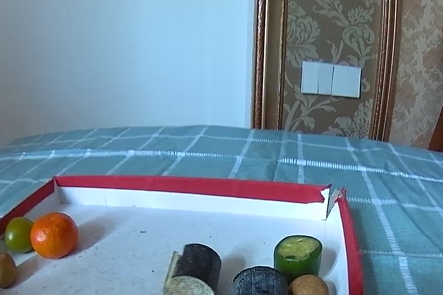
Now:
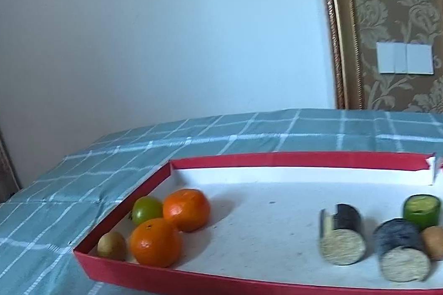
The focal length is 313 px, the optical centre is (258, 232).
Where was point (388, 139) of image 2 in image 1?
[291, 164]
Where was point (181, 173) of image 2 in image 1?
[64, 191]
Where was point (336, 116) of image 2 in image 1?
[243, 136]
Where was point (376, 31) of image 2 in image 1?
[305, 49]
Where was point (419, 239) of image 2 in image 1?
[283, 292]
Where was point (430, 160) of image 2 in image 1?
[325, 193]
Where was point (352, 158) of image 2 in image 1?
[238, 186]
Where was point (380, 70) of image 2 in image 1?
[303, 90]
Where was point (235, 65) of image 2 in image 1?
[155, 74]
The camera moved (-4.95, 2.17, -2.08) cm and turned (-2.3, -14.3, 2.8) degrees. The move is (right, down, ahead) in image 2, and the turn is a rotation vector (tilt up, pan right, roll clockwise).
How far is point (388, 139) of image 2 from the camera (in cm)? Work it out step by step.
In image 1: (291, 164)
Lens distortion: too large to triangulate
Depth ≈ 42.7 cm
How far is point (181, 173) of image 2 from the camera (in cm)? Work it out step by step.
In image 1: (64, 191)
Lens distortion: too large to triangulate
Depth ≈ 37.7 cm
